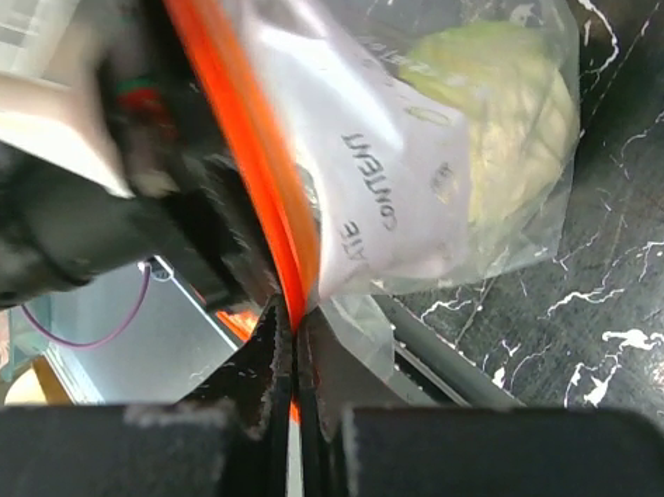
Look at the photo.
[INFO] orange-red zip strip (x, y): (233, 129)
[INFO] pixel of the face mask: Not found.
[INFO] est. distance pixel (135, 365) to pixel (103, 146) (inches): 25.5
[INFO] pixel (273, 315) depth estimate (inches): 4.9
